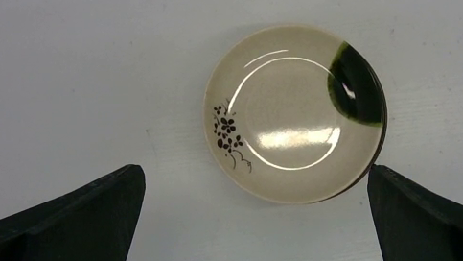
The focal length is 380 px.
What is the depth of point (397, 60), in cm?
37.5
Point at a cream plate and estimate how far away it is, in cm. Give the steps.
Position in the image: (292, 115)
Edges: (203, 114), (386, 114)
Size in pixels = 386 - 203 = 183 px
Physical size ~ 15.1 cm
Depth = focal length * physical size / size in pixels = 380 * 15.1 / 183 = 31.4 cm
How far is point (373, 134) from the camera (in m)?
0.309
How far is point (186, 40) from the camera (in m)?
0.380
